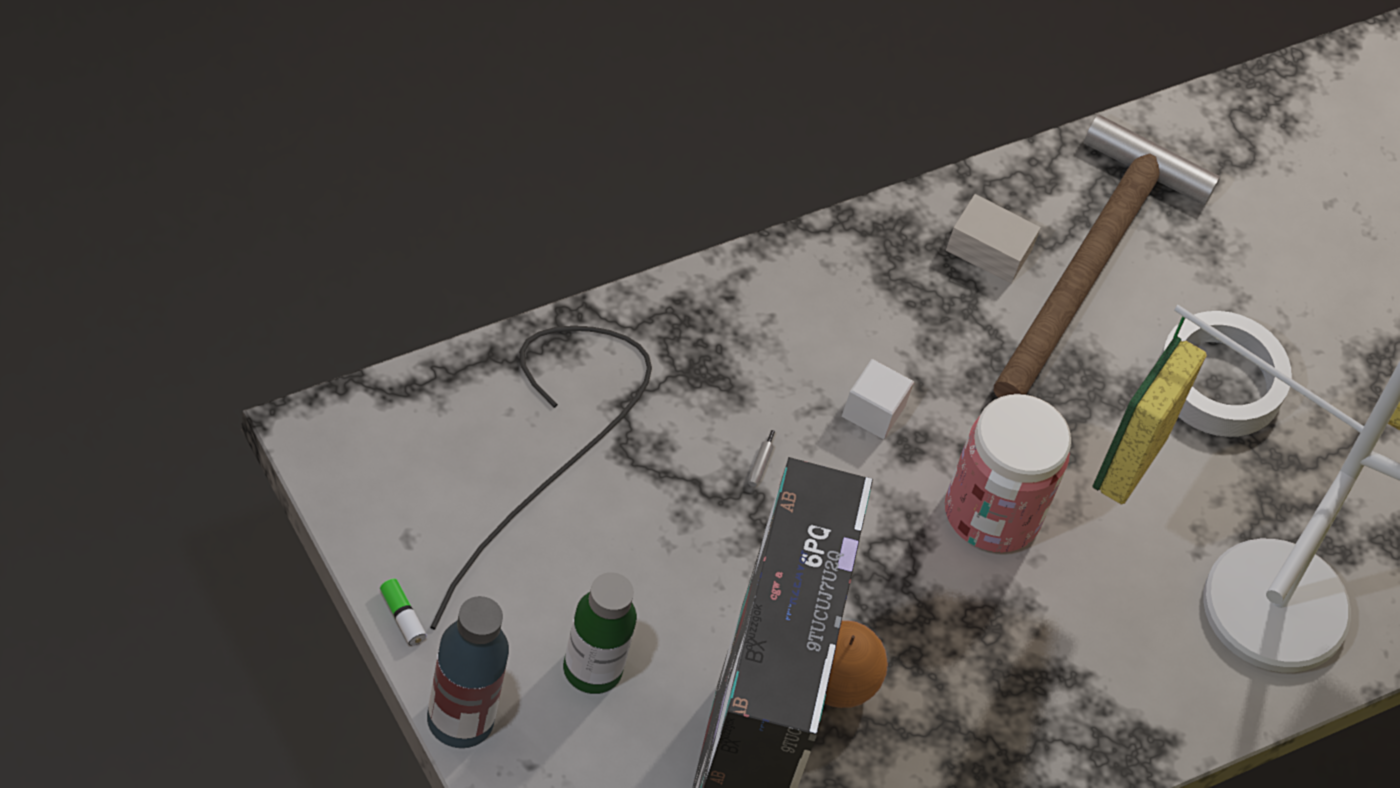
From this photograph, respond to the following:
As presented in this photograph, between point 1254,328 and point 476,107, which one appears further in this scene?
point 476,107

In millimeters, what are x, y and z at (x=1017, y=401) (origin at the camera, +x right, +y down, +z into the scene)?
(232, 5, 2683)

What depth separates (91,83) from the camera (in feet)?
12.023

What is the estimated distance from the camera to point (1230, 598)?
8.965ft

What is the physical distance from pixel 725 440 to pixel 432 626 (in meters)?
0.282

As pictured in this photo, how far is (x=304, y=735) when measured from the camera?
3294mm

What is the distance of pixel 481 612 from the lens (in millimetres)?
2478

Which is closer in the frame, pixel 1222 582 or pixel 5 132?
pixel 1222 582

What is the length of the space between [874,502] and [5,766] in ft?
3.017

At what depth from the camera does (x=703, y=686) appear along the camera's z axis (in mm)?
2639

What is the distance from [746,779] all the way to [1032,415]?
1.513ft

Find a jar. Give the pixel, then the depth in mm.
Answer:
[1008, 473], 2654 mm

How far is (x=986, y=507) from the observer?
2.692 m

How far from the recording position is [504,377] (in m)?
2.762

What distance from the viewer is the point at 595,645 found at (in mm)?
2567

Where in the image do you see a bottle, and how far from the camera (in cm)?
(601, 635), 255.7 cm

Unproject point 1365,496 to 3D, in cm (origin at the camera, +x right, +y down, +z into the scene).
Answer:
(51.2, 7.9, 282.0)

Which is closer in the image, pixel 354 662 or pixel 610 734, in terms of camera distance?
pixel 610 734

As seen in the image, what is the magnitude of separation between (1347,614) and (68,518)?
124.5cm
